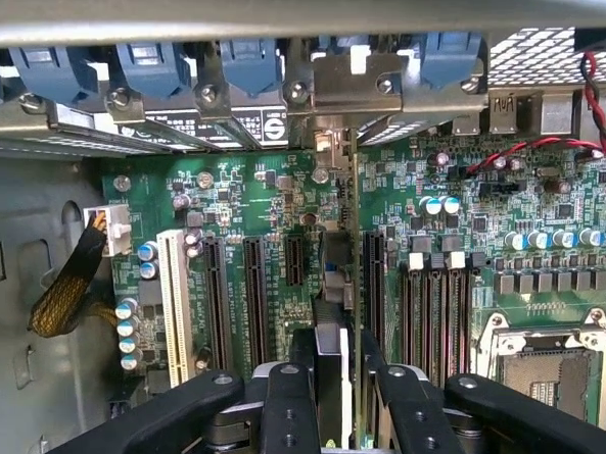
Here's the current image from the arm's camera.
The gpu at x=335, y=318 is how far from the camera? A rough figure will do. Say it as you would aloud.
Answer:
fifteen centimetres
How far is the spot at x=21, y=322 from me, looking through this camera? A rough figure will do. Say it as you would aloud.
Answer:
fifteen centimetres
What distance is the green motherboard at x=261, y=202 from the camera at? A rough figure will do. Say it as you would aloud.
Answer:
twenty-one centimetres
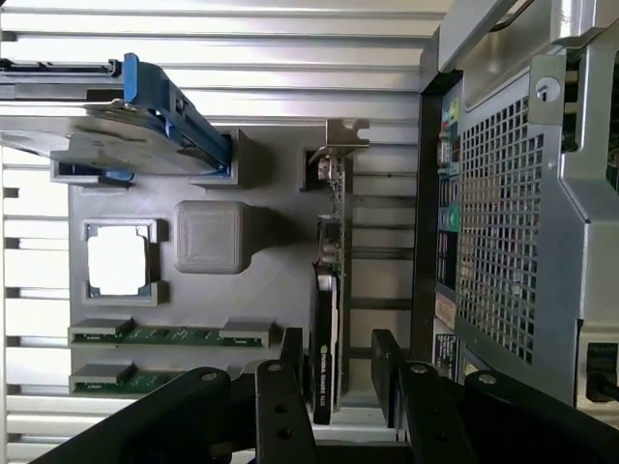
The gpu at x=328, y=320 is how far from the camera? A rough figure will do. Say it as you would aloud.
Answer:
twenty-two centimetres
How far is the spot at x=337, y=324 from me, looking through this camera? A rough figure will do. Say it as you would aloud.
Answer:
twenty-one centimetres
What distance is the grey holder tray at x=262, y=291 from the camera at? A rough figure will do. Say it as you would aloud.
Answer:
twenty-nine centimetres
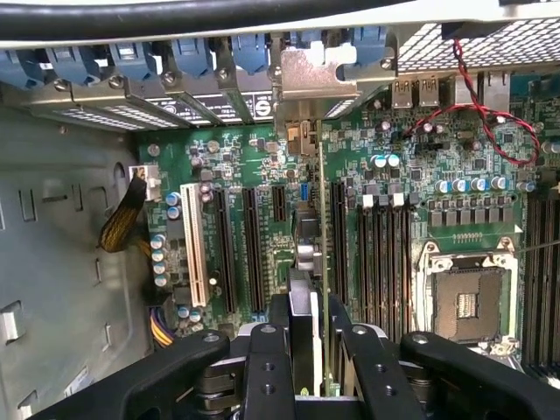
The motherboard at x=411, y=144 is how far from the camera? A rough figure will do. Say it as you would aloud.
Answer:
twenty-four centimetres
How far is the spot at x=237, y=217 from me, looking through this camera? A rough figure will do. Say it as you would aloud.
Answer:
twenty-five centimetres
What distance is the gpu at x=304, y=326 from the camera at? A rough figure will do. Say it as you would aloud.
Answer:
thirteen centimetres
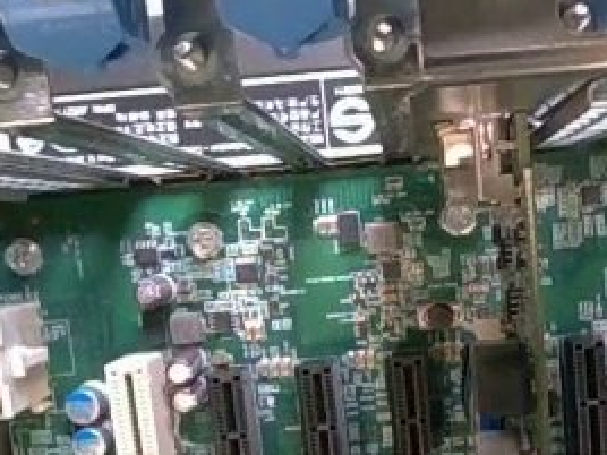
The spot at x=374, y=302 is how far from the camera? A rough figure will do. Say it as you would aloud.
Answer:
twenty-one centimetres
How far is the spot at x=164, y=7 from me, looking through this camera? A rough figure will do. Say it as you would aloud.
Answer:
ten centimetres
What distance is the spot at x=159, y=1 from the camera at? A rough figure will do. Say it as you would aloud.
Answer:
ten centimetres
